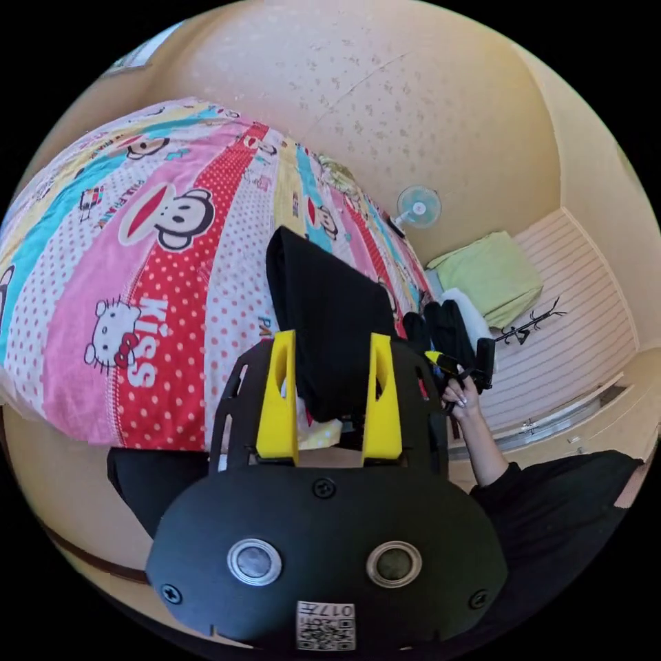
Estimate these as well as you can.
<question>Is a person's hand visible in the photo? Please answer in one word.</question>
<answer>Yes</answer>
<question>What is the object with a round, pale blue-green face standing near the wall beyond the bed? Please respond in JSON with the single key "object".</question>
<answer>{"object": "fan"}</answer>
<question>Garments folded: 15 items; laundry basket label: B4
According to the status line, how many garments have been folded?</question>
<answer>15 items</answer>
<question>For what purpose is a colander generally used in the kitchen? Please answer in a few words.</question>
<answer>Draining water from food</answer>
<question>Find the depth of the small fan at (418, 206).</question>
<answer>Roughly 140.3cm</answer>
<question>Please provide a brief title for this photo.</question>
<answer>Gripper Above a Colourful Cartoon Bedspread</answer>
